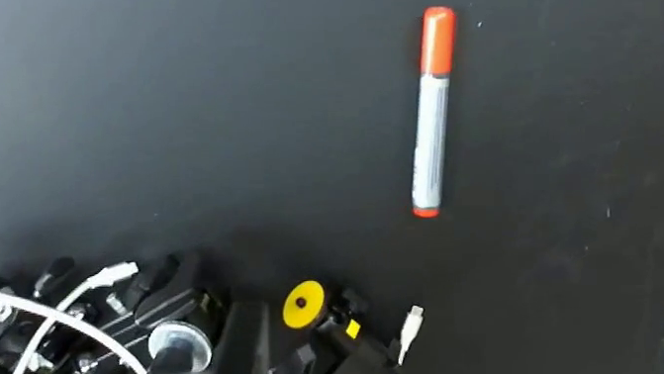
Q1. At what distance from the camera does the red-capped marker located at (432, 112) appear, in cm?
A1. 45.2

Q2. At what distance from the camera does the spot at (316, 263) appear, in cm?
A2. 50.0

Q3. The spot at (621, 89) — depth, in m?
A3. 0.469

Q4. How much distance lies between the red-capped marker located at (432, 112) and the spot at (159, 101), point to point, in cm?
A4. 16.9

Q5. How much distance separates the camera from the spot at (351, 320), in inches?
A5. 19.3

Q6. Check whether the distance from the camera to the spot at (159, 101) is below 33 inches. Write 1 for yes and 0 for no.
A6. 1

